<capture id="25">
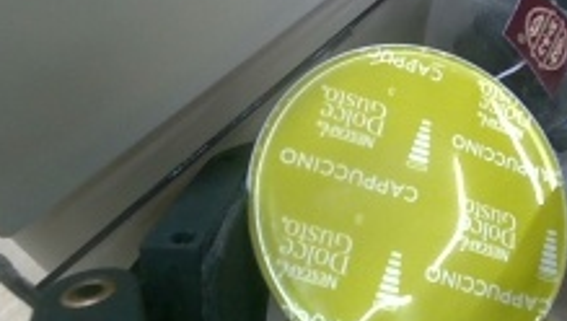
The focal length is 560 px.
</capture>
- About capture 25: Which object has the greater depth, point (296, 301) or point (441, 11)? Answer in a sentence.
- Between point (296, 301) and point (441, 11), the more distant from the lens is point (441, 11).
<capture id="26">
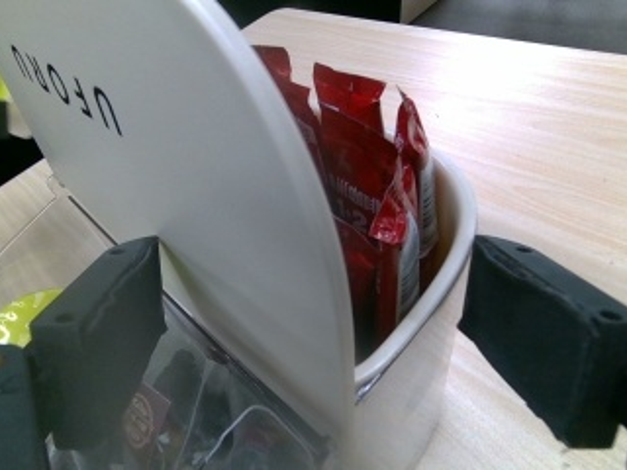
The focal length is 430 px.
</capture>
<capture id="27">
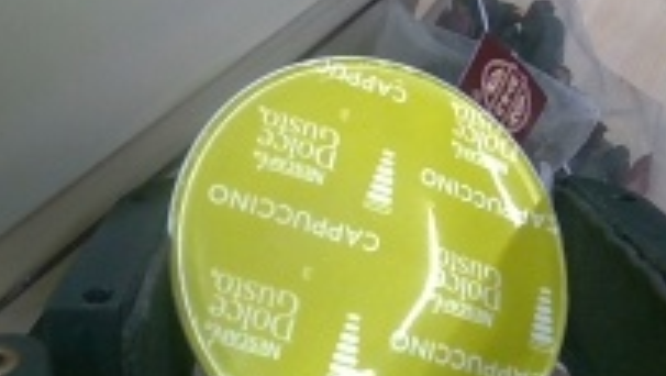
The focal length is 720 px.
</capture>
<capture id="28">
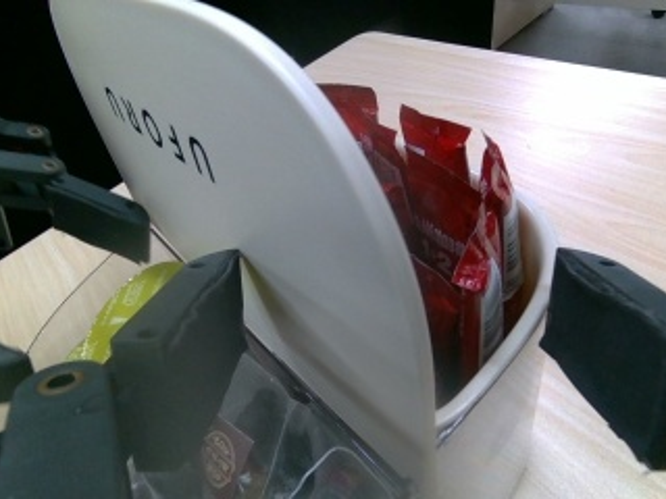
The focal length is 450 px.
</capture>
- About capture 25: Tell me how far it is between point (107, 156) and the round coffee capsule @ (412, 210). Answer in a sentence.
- The real-world distance between point (107, 156) and the round coffee capsule @ (412, 210) is approximately 4.2 centimeters.
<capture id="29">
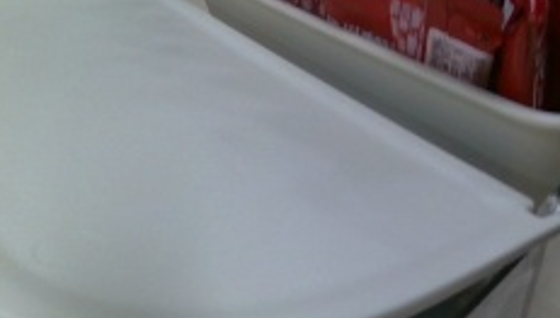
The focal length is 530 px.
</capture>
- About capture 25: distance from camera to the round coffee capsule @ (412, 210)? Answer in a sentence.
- The estimated depth of the round coffee capsule @ (412, 210) from the camera is 7.6 centimeters.
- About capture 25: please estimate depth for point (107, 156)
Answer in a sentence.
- Point (107, 156) appears at a camera distance of 8.1 centimeters.
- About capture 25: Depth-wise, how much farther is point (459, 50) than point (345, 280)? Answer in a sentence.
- Seen from the camera, point (459, 50) lies further off than point (345, 280) by about 5.7 centimeters.
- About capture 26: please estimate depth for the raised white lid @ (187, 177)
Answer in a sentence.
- The depth of the raised white lid @ (187, 177) is 5.9 centimeters.
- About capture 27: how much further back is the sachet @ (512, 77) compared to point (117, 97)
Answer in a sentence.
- Relative to the camera, the sachet @ (512, 77) is deeper than point (117, 97) by 6.3 centimeters.
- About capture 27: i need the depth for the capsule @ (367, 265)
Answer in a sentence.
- From the lens, the capsule @ (367, 265) is about 8.2 centimeters away.
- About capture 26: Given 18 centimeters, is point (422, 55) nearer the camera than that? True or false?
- False.
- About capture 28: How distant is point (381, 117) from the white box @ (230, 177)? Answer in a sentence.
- Between the white box @ (230, 177) and point (381, 117), the distance is 39.5 centimeters.
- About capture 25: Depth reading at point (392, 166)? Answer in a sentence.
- In camera coordinates, point (392, 166) has a depth of 7.7 centimeters.
